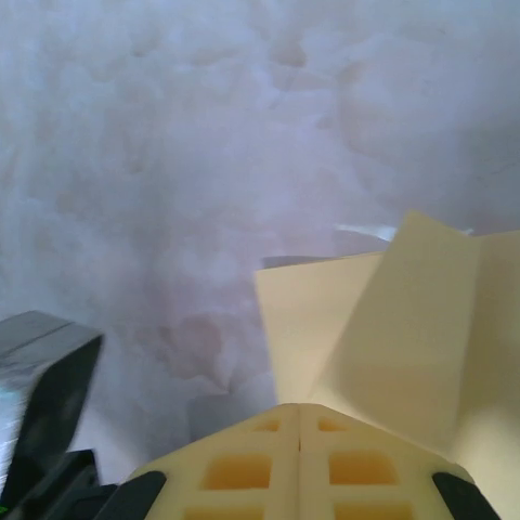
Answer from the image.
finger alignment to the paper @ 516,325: right: 4.7 centimeters, up: 2.0 centimeters
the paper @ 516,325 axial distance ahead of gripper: 0.8 centimeters
